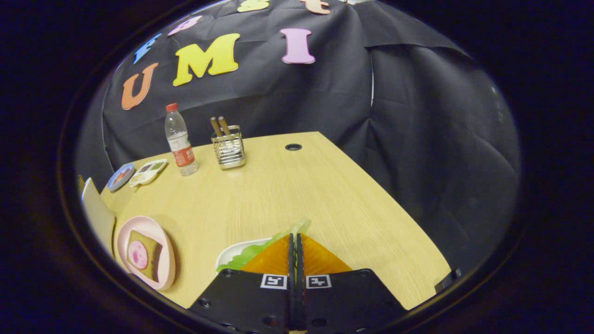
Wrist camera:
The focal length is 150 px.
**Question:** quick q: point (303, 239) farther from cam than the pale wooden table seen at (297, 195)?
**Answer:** No

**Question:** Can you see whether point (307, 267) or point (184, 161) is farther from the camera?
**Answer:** Point (184, 161)

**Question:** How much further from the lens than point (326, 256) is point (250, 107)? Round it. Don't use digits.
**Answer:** Fifty-four centimetres

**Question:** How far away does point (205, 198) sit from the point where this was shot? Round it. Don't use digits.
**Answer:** Twenty-seven centimetres

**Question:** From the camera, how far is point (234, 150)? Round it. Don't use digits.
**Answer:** Thirty-eight centimetres

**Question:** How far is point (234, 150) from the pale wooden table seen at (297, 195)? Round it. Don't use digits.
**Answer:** Twenty-three centimetres

